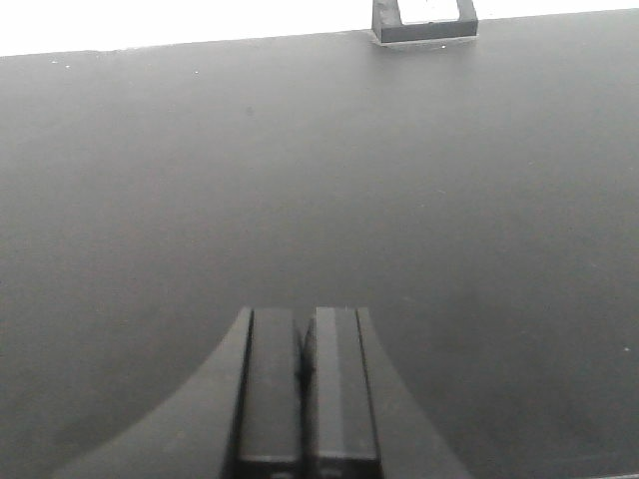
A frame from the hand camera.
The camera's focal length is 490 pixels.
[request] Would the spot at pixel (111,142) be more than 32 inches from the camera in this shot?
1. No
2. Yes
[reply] 1.
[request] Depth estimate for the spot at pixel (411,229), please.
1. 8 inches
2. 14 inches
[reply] 2.
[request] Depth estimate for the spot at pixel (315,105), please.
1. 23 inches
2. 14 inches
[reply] 1.
